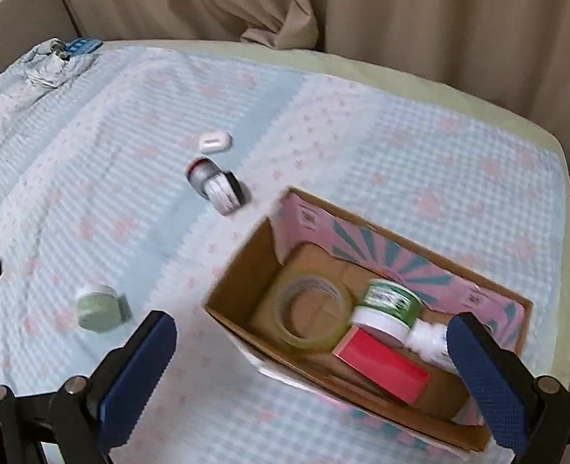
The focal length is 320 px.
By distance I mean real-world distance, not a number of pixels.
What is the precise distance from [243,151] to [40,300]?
1.503 feet

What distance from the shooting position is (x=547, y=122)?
1.805ft

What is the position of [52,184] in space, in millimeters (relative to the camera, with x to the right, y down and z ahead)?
(-527, -100, 586)

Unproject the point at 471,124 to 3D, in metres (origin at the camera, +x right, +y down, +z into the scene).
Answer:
(0.340, -0.198, 0.500)

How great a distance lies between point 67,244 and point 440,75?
0.868m

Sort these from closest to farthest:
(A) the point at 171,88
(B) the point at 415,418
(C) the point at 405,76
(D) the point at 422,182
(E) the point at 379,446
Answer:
(B) the point at 415,418
(E) the point at 379,446
(D) the point at 422,182
(C) the point at 405,76
(A) the point at 171,88

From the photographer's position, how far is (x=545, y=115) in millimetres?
550

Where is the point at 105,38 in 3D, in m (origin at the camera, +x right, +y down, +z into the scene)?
(-0.804, -0.825, 1.065)

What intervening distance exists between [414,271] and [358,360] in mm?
114

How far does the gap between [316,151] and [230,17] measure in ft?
2.074

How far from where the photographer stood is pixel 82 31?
106.1 cm

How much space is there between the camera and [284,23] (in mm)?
693

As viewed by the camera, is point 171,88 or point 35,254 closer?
point 35,254

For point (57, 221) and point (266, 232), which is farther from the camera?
point (57, 221)

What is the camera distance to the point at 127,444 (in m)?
0.315

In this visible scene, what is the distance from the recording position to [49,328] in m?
0.412

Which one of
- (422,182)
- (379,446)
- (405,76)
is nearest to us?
(379,446)

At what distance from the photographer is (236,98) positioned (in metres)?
0.626

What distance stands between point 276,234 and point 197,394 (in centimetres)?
22.0

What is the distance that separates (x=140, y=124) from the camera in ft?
2.083

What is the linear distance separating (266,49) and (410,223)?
1.933 ft

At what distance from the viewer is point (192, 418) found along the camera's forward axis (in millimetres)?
334

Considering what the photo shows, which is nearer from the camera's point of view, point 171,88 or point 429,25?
point 429,25
